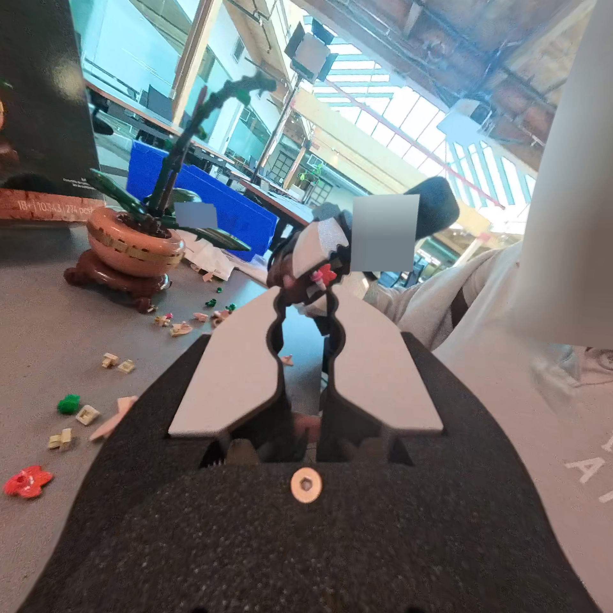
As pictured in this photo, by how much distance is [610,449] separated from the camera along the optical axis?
0.143 metres

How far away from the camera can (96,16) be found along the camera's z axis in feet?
11.835

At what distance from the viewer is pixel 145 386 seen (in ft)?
0.634

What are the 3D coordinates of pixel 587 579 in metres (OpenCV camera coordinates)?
(0.134, 0.131, 0.123)

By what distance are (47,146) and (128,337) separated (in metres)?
0.191

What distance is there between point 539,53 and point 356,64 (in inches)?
118.39

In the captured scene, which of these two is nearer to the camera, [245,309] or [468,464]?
[468,464]

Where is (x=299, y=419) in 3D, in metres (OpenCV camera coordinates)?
(-0.007, 0.106, 0.241)

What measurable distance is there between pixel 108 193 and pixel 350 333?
9.12 inches

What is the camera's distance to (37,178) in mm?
228

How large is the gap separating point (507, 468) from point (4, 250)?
366 mm

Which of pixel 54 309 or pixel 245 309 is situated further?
pixel 54 309

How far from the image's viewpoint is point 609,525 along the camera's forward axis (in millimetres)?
128

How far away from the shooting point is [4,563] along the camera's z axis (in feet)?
0.326

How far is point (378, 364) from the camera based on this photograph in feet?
0.265

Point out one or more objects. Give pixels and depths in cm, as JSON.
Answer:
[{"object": "rounded terracotta pot", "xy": [132, 247], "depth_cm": 22.4}, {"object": "blue plastic bin", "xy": [246, 220], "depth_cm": 51.7}, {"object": "grey table", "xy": [40, 338], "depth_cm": 18.0}, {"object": "green knob", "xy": [68, 403], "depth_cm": 14.8}]

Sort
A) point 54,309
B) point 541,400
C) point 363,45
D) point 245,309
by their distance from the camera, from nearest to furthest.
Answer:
point 245,309 → point 541,400 → point 54,309 → point 363,45

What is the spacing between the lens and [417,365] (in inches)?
3.17
